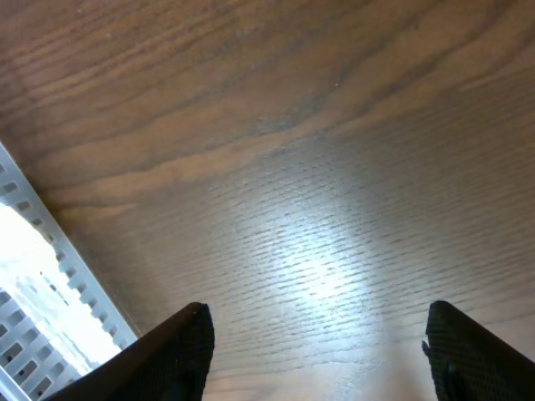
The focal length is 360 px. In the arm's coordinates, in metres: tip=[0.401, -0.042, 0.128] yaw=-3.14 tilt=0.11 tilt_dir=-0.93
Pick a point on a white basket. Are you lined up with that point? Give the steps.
White basket: at (12, 367)
Spot straight below the gripper: (329, 180)
Error right in the picture ≈ -0.170 m
Error up in the picture ≈ -0.090 m
Picture right, in the arm's axes = (cos(yaw), sin(yaw)) = (cos(-3.14), sin(-3.14)) = (-1.000, -0.002)
Picture up, in the arm's axes = (-sin(yaw), cos(yaw)) = (0.002, -1.000)
Move = error right · picture right + error up · picture up = -0.170 · (-1.000, -0.002) + (-0.090) · (0.002, -1.000) = (0.170, 0.090) m
New position = tip + move = (0.401, -0.042) + (0.170, 0.090) = (0.571, 0.048) m
Distance to move = √(0.170² + 0.090²) = 0.192 m
Lined up (within 0.02 m)? 0.192 ≥ 0.02, so no
